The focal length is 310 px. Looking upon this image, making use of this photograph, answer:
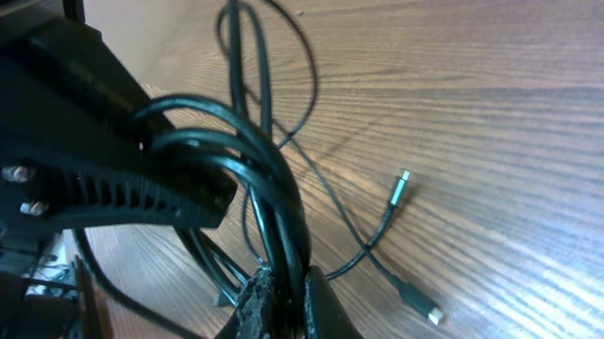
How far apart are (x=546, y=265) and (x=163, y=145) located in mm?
218

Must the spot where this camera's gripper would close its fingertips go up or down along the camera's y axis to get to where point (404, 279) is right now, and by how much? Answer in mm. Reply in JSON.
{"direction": "down", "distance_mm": 48}

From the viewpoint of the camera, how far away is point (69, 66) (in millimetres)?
92

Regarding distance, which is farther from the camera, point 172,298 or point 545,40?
point 172,298

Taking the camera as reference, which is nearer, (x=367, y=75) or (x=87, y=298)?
(x=367, y=75)

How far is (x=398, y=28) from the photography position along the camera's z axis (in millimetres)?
348

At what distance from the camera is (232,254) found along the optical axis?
1.140ft

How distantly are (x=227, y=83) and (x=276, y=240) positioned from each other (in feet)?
1.68

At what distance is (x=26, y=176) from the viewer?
0.09m

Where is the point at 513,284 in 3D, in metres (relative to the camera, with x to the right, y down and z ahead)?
(0.132, 0.072, 0.186)

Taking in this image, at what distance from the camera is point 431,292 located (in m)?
0.21

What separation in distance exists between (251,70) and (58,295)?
452 mm

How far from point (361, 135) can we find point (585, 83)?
17.0 cm

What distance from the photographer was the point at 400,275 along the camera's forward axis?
9.02 inches

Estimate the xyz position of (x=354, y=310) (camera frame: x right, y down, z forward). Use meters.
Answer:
(0.043, 0.112, 0.238)

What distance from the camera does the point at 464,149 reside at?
0.24m

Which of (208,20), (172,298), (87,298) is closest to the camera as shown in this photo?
(172,298)

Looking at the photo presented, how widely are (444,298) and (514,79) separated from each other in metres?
0.18

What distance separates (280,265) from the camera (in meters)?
0.09

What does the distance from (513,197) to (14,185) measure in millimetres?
261

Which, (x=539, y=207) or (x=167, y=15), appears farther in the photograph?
(x=167, y=15)

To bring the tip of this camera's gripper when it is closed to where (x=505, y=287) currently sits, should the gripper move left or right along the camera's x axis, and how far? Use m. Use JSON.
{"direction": "right", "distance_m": 0.128}

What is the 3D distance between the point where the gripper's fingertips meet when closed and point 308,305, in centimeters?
2.7

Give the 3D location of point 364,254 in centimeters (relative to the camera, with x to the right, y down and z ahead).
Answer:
(5.4, 7.2, 25.2)

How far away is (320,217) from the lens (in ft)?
0.97

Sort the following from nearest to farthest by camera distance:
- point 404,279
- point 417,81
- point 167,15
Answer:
point 404,279
point 417,81
point 167,15

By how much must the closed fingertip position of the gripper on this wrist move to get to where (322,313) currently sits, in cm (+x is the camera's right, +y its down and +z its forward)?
(0.5, -0.4, -3.1)
